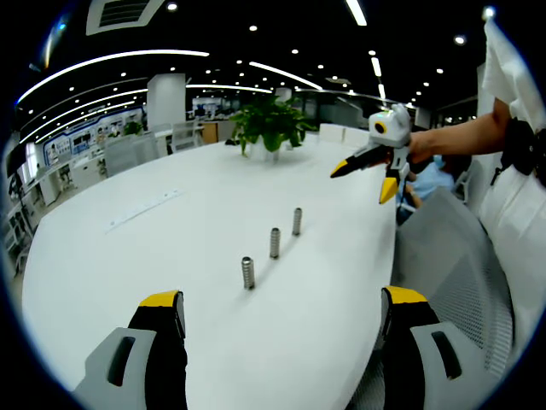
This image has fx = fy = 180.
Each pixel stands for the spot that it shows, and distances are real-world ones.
Going straight from the spot at pixel [267, 224] to the spot at pixel [239, 236] covers 0.07 metres.
Going straight from the spot at pixel [133, 266] to the spot at pixel [191, 243] covers 0.13 metres.
Going straight from the spot at pixel [326, 183] to the spot at pixel [171, 139] covers 3.02 metres.
Along the camera's viewing axis, the spot at pixel [133, 266] is 0.24 metres out.
The camera is separated from the spot at pixel [326, 183] by 0.62 metres.
The distance from the camera to the spot at pixel [191, 243] is 0.32 metres.
